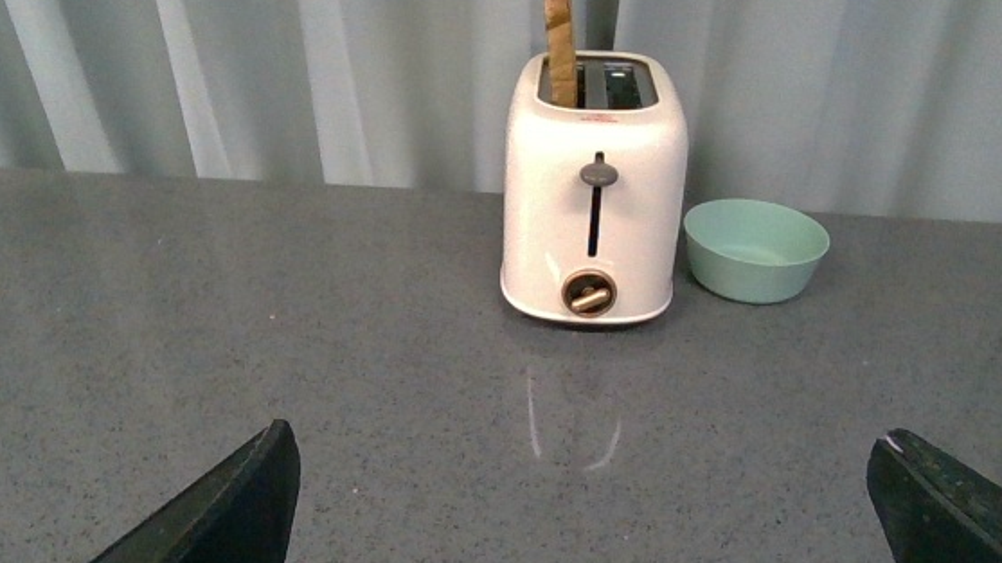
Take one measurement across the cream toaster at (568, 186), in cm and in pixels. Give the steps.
Actual size ≈ 12.3 cm
Edge pixels: (506, 184), (682, 191)
Size in the image = √((682 - 506)² + (191 - 184)²) = 176 px
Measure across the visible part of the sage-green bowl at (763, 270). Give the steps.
Actual size ≈ 11.5 cm
Edge pixels: (688, 251), (826, 251)
Size in the image = 826 - 688 = 138 px
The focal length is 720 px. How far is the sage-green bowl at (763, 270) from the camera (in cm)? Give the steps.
Distance from the camera = focal length × actual size / size in the image = 720 × 11.5 / 138 = 60.0 cm
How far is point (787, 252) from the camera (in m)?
0.65
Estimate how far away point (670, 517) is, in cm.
40.1
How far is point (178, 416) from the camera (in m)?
0.47
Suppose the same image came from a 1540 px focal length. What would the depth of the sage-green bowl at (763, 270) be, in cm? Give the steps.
Distance from the camera = focal length × actual size / size in the image = 1540 × 11.5 / 138 = 128.3 cm
